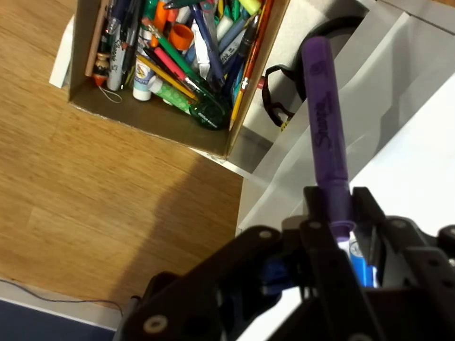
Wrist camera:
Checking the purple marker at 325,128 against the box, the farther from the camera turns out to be the box.
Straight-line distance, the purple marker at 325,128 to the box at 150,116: 34 centimeters.
